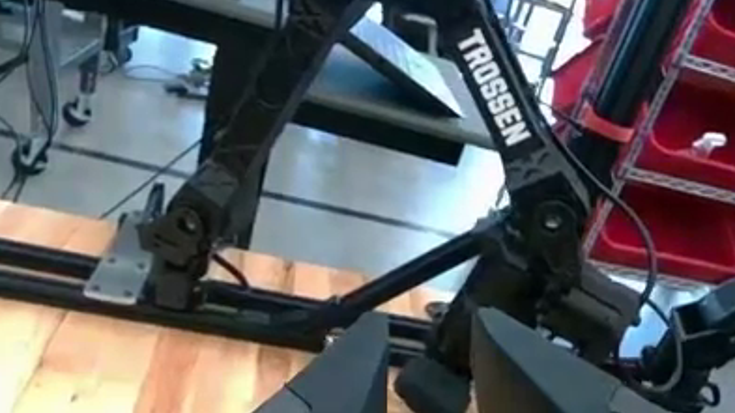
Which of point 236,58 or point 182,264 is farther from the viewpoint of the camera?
point 236,58

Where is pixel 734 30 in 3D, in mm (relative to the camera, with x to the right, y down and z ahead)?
(1163, -557, 1917)

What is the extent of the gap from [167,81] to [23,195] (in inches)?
69.19

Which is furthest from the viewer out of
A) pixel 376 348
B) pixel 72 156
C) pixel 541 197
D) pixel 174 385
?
pixel 72 156

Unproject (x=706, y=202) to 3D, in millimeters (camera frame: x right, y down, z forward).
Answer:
(1217, -13, 2150)

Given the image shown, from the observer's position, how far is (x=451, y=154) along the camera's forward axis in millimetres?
916

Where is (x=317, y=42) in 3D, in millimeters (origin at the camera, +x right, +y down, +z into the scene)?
(-40, -129, 487)

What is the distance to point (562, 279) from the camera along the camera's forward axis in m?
0.486

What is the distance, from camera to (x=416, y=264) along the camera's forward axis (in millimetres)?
626

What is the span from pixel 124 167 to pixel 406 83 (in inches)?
78.34

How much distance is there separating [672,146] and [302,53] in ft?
6.163

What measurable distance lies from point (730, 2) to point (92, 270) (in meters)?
2.011

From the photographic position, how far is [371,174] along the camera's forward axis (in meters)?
3.213

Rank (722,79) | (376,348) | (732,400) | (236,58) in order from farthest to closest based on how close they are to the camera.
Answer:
(732,400) → (722,79) → (236,58) → (376,348)

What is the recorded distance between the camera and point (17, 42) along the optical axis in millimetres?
2819

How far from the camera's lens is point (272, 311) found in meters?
0.665

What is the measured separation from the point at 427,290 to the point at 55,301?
457mm

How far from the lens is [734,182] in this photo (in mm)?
1975

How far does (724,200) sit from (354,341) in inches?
88.98

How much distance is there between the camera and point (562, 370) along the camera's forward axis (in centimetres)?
7.8

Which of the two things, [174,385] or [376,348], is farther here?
[174,385]

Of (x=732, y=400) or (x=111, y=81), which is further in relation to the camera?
(x=111, y=81)

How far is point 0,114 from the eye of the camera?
2647 mm
